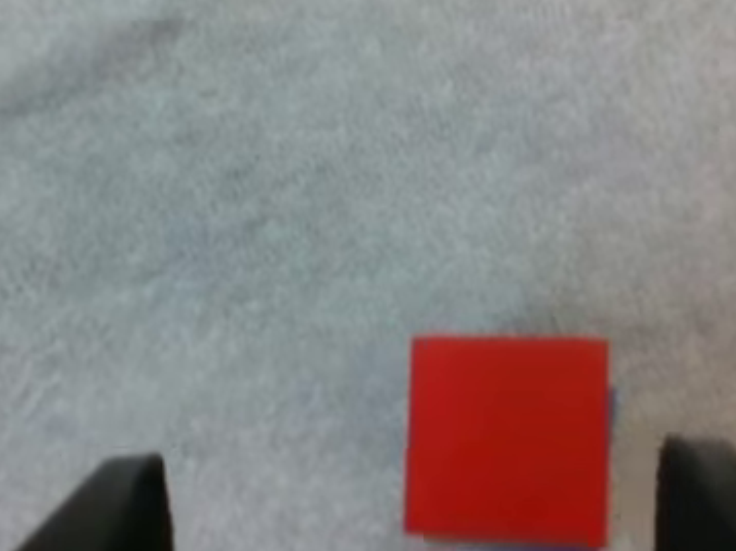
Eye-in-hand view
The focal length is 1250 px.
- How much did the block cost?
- I can't tell the block's price from the photo.
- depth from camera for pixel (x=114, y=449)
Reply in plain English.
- Pixel (x=114, y=449) sits 33.2 cm from the camera.
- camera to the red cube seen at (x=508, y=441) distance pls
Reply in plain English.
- The red cube seen at (x=508, y=441) is at a depth of 24.2 cm.
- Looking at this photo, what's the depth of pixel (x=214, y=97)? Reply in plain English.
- Seen from the camera, pixel (x=214, y=97) lies at a depth of 35.1 cm.
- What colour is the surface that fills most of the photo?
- It is mostly grey.
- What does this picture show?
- A red, square-faced block sits on a mottled grey surface, with dark gripper tips visible at the bottom left and bottom right edges.
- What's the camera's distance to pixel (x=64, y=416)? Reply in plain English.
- Pixel (x=64, y=416) sits 33.6 cm from the camera.
